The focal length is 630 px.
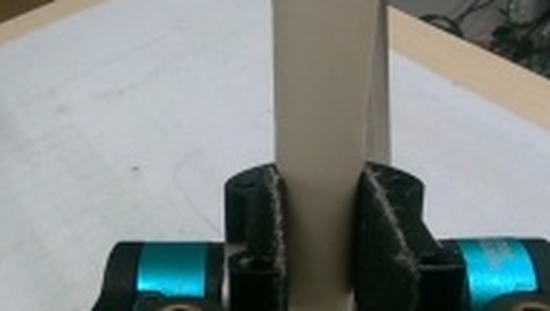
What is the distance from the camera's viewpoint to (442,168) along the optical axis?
1.417 ft

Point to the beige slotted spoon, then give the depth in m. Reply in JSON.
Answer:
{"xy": [329, 67], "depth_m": 0.089}

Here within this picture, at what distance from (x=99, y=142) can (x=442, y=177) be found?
27.3 centimetres

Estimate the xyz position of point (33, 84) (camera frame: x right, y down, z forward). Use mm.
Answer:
(-235, -68, 604)

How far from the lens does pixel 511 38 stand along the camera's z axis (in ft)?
5.530

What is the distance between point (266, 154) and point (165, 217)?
9.1 centimetres

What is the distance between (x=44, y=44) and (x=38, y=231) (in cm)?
29.0

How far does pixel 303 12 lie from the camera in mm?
87

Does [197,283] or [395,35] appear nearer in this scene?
[197,283]

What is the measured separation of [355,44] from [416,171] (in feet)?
1.170

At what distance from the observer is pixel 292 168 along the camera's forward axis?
0.316ft

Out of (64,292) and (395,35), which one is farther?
(395,35)

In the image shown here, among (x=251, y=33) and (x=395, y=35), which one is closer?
(x=395, y=35)

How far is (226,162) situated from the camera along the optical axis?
0.471 metres

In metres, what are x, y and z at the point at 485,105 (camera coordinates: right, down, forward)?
(0.157, -0.037, 0.478)

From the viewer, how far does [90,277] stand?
1.316 feet

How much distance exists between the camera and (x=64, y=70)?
614mm

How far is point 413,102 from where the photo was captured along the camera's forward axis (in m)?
0.495
